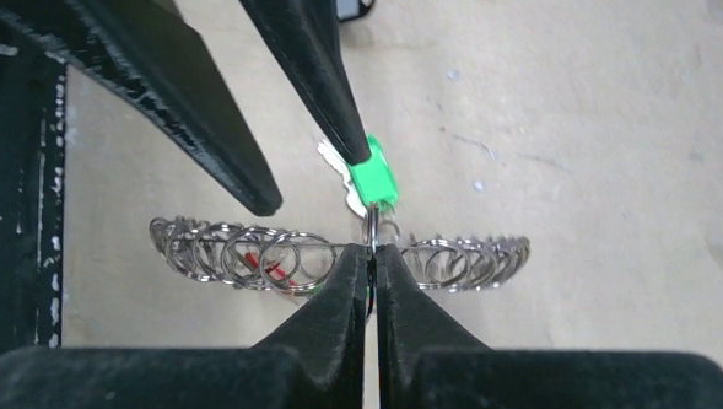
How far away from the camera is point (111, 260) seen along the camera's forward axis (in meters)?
0.287

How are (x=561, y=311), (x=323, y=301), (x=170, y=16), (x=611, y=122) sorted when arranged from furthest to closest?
(x=611, y=122) → (x=561, y=311) → (x=170, y=16) → (x=323, y=301)

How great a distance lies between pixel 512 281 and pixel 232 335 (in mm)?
153

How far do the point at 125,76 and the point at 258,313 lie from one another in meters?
0.194

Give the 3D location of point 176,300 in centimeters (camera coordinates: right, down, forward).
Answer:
(-9.7, 5.0, 28.3)

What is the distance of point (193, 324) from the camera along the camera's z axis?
281 millimetres

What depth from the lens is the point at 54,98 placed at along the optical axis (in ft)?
1.000

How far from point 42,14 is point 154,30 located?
2.4cm

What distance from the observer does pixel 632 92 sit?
1.057 ft

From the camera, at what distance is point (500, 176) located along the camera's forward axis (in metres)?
0.306

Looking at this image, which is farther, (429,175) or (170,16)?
(429,175)

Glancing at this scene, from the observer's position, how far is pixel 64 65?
30.9 cm

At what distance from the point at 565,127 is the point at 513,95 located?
1.43 inches

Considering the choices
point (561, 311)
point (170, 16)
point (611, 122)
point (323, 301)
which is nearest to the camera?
point (323, 301)

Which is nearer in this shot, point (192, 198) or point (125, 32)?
point (125, 32)

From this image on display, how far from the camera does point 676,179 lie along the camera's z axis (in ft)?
1.018

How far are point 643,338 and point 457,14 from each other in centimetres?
21.9

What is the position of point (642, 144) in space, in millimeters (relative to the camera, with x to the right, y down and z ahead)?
(170, -36, 315)

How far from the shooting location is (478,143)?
31.0cm

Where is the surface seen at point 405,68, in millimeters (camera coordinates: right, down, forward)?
(27, -82, 319)

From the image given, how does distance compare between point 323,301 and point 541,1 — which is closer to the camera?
point 323,301

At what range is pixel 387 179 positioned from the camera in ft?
0.975

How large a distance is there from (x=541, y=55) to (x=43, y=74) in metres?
0.294
